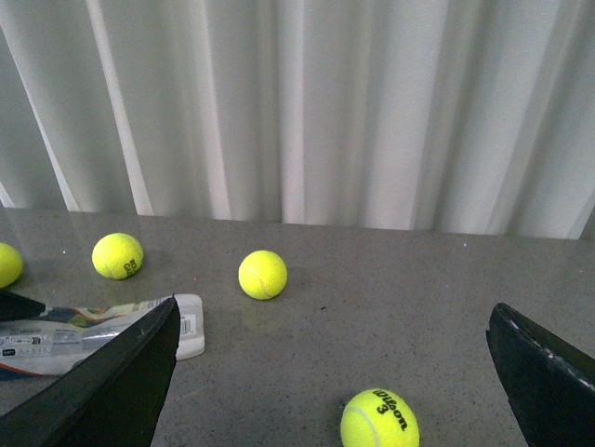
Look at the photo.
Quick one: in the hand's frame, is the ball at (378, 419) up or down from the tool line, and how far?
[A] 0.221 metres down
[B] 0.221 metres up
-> A
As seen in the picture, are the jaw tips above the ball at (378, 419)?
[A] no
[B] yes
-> B
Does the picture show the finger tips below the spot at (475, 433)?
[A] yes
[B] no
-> B
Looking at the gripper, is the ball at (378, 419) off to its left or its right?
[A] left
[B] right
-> B
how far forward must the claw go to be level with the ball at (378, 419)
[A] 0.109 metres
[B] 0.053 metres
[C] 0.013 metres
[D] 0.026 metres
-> A
